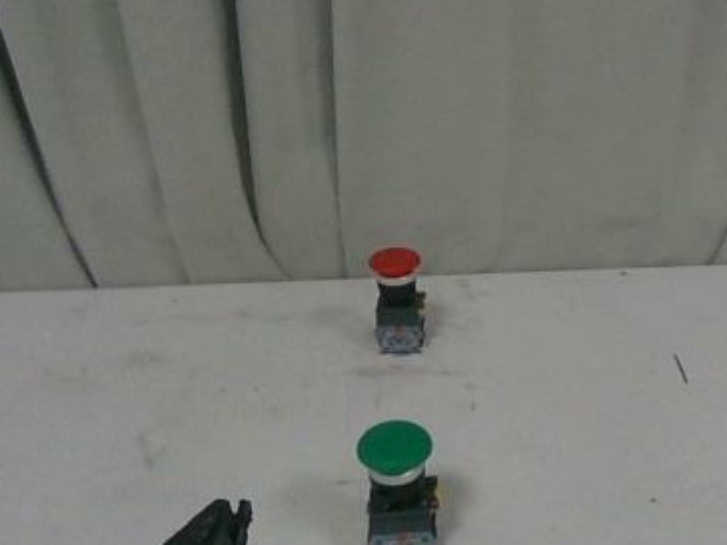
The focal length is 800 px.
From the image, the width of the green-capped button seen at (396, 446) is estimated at 37mm.
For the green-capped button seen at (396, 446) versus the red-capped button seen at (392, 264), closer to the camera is the green-capped button.
